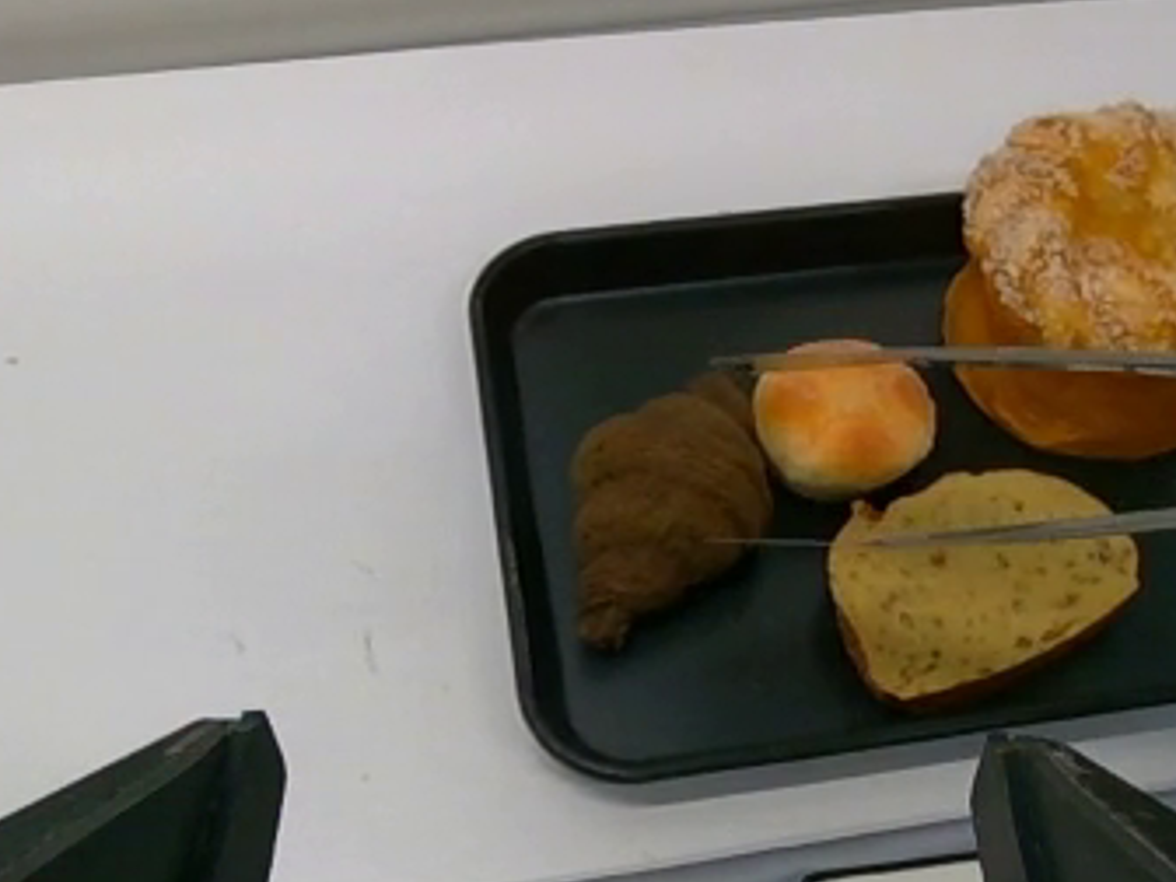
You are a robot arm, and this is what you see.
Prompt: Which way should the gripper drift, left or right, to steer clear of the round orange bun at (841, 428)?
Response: left

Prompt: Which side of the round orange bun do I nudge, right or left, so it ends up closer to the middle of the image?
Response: right

